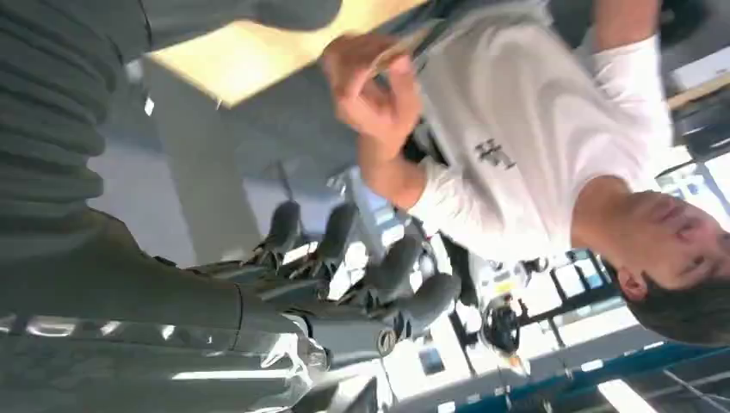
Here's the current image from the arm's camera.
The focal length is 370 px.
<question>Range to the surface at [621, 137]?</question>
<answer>560 millimetres.</answer>
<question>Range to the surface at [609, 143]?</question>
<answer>557 millimetres.</answer>
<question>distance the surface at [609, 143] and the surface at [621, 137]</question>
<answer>About 23 millimetres apart.</answer>
